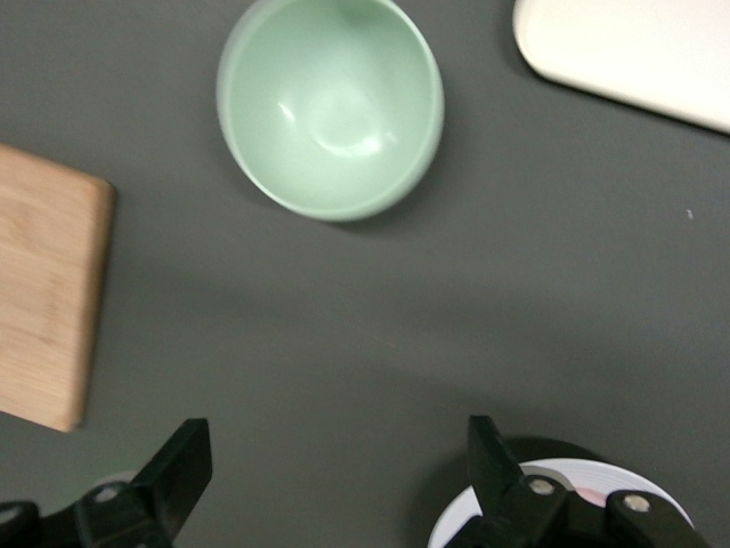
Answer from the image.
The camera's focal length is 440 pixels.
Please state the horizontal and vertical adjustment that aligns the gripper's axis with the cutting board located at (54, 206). Left by 0.237 m, up by 0.103 m
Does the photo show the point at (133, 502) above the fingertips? No
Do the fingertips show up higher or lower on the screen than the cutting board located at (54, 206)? Lower
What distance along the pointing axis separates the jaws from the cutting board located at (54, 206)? Approx. 0.189 m
